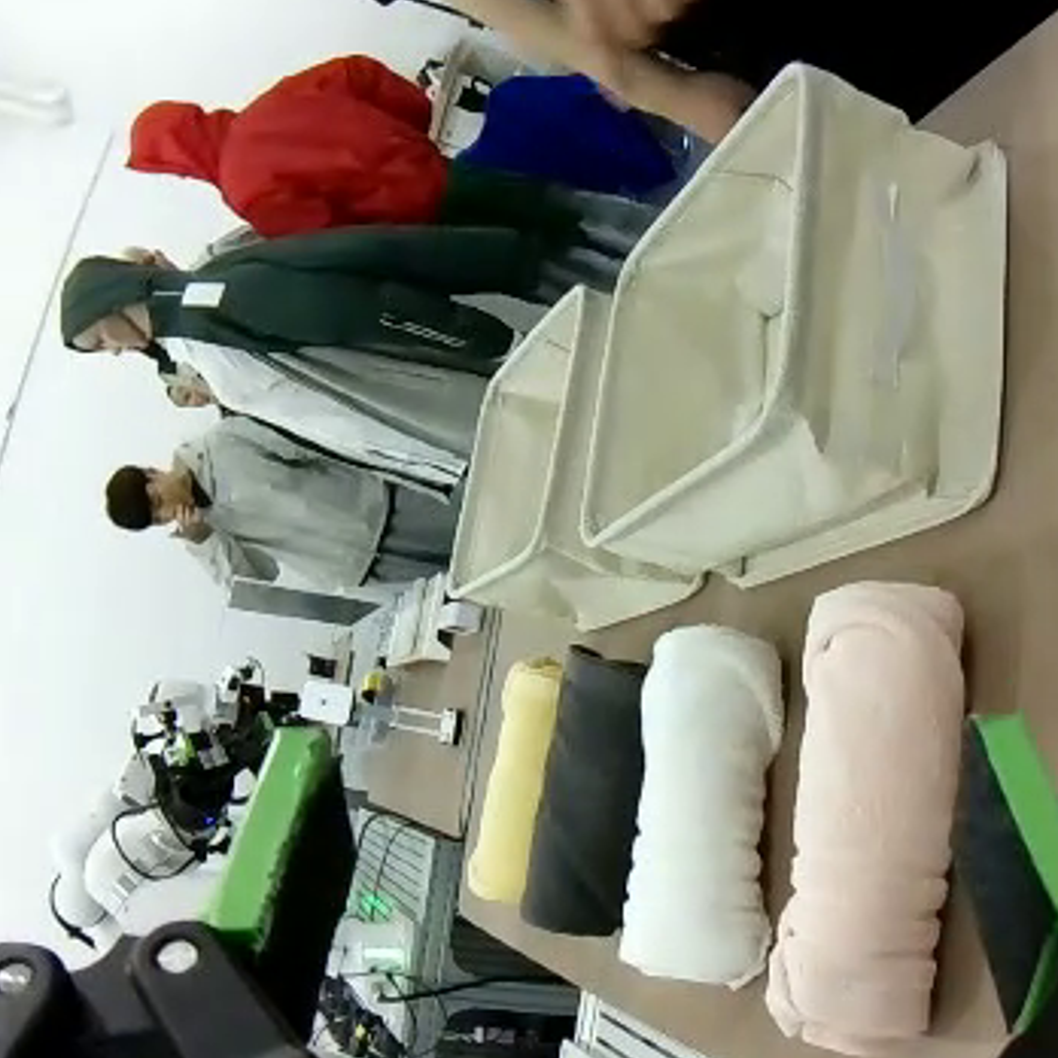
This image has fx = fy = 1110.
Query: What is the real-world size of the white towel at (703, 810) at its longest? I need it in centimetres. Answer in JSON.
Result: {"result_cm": 20.6}
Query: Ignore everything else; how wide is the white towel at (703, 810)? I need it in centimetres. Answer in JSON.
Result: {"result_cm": 7.3}
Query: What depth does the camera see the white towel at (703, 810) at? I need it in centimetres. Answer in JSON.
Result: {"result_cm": 60.8}
